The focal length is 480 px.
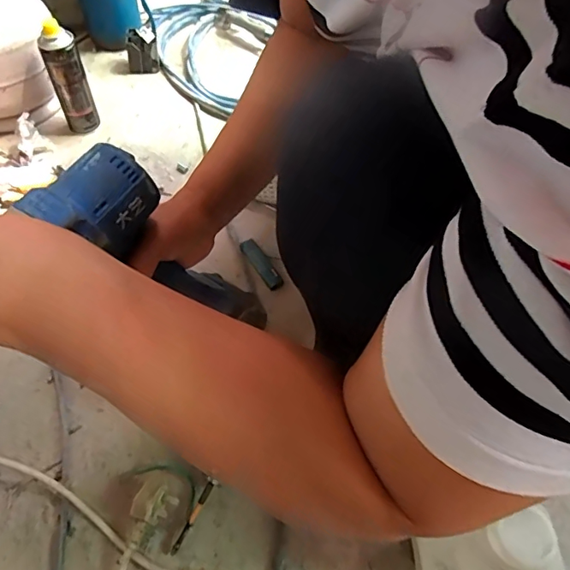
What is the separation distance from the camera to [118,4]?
2.873 ft

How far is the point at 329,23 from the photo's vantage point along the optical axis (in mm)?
298

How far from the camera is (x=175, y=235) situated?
0.350 meters

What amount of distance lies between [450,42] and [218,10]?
0.955 m

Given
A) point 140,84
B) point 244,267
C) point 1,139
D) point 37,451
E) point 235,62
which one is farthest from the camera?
point 235,62

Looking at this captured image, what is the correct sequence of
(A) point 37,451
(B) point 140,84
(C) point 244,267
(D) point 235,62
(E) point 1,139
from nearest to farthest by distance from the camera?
(A) point 37,451, (C) point 244,267, (E) point 1,139, (B) point 140,84, (D) point 235,62

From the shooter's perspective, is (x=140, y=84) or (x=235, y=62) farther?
(x=235, y=62)

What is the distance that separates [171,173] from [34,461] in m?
0.439

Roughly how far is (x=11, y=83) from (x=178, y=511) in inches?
25.12

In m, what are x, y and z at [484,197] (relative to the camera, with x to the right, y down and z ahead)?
(0.060, -0.027, 0.148)

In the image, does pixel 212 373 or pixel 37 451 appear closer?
pixel 212 373

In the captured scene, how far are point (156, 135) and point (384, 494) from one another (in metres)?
0.708

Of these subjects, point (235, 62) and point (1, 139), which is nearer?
point (1, 139)

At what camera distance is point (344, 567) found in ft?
1.527

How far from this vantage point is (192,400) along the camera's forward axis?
211 mm

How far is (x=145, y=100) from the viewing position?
81.9 cm

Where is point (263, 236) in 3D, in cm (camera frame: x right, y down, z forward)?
(-3.1, -6.7, 66.1)

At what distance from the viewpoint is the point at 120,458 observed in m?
0.504

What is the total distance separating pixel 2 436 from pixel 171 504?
20.4 centimetres

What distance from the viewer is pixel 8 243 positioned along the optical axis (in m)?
0.203

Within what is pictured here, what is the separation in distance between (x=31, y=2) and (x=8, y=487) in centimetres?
65.9

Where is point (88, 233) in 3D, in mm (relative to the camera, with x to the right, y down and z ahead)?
(-118, -31, 281)

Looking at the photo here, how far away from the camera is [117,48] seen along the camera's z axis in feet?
2.971
